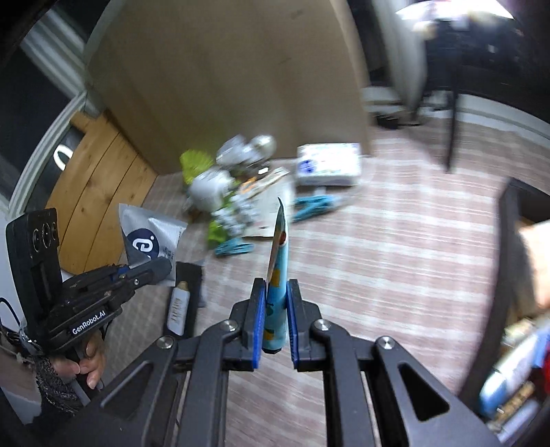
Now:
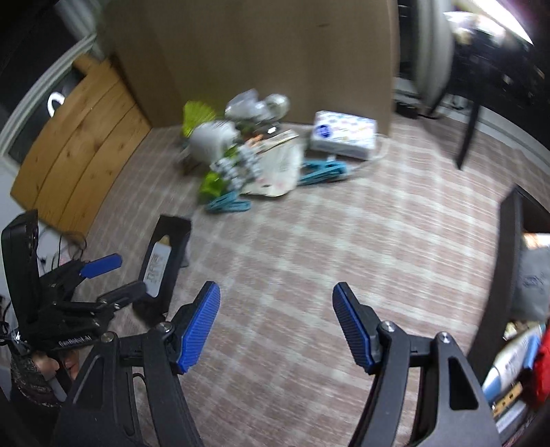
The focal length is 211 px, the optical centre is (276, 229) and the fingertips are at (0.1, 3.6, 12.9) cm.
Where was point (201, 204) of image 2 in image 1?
[210, 249]
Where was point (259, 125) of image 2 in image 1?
[250, 168]
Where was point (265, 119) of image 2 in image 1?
[254, 161]
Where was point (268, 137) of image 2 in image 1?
[260, 177]
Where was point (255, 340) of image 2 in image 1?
[268, 366]
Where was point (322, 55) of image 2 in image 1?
[293, 90]
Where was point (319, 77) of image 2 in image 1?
[295, 111]
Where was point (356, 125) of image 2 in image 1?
[337, 154]
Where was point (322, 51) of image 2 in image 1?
[292, 85]
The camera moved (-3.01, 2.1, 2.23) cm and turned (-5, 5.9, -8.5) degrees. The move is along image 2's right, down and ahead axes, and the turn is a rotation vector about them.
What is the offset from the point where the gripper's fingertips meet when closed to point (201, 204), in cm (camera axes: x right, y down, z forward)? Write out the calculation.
Same point in image 1: (210, 249)
Lens distortion: small
Without the rotation = (210, 249) rotated by (5, -5.9, 8.5) degrees = (185, 219)
Disparity in x = 185 - 201 = -16 px
Pixels from centre = 185 - 276 = -91 px
Depth = (focal length · move right - pixels from centre · move ahead) / disparity = (211 · (-3.01) - (-91) · 2.23) / (-16) = (-635.11 - (-202.93)) / (-16) = -432.18 / (-16) = 27.0 cm
Right of the camera ≈ -10.1 cm
Down from the camera ≈ -3.4 cm
Offset = (right, down, depth) - fingertips = (-10.1, -3.4, 27.0) - (0.1, 3.6, 12.9) = (-10.2, -7.0, 14.1) cm
If I closed now, would that point be between the fingertips? no
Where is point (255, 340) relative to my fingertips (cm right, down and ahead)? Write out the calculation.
Same point in image 1: (268, 366)
Lens distortion: too large to triangulate
Estimated depth ≈ 18.6 cm
Right of the camera ≈ -2.1 cm
Down from the camera ≈ 10.8 cm
Offset = (right, down, depth) - fingertips = (-2.1, 10.8, 18.6) - (0.1, 3.6, 12.9) = (-2.2, 7.2, 5.7) cm
If I closed now, would that point be between the fingertips? no
